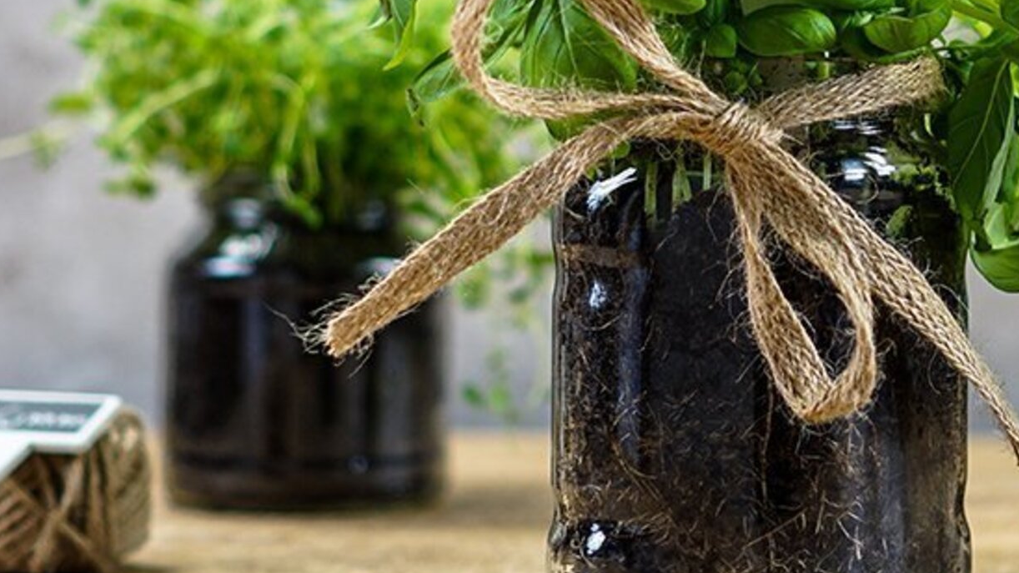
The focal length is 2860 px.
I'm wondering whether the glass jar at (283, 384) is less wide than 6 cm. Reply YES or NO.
NO
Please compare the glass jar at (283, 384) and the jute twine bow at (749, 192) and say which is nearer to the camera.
the jute twine bow
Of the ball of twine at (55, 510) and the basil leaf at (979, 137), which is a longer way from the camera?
the ball of twine
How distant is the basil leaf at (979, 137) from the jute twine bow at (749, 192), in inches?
2.5 in
